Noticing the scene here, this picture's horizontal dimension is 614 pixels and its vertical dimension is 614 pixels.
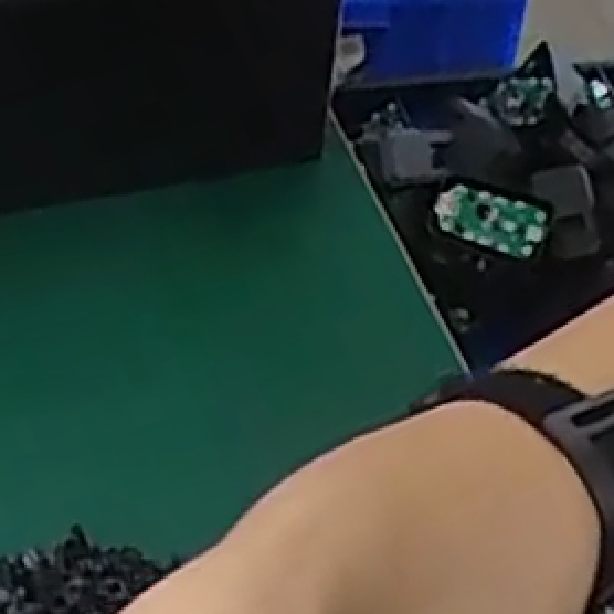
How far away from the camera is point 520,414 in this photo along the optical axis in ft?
1.06

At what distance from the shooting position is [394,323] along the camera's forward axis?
0.52m

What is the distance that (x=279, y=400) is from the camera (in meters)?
0.51

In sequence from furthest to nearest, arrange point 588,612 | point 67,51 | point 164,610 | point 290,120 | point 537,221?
point 537,221 → point 290,120 → point 67,51 → point 588,612 → point 164,610

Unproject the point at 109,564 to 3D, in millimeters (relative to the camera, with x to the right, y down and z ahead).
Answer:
(-54, 70, 367)

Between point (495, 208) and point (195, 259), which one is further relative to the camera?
point (495, 208)

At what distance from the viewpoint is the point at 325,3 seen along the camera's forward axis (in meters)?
0.50

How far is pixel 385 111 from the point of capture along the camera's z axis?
35.17 inches

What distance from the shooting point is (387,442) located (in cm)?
31.0

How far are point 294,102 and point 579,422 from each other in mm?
243

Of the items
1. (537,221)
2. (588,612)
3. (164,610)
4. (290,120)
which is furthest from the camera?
(537,221)

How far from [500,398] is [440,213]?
491mm

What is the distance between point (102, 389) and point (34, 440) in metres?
0.03

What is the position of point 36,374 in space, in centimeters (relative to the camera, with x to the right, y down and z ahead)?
(-9.3, 2.3, 47.0)

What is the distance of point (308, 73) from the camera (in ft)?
1.71

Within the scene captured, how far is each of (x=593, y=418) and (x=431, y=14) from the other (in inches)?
37.01

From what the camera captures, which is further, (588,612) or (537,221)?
(537,221)

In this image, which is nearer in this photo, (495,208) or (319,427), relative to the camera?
(319,427)

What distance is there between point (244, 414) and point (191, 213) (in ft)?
0.27

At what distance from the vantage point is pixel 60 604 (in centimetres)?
35.0

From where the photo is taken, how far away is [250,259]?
52.0 cm

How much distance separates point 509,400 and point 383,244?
20.6 centimetres

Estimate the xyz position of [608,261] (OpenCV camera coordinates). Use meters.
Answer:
(0.177, -0.026, 0.817)
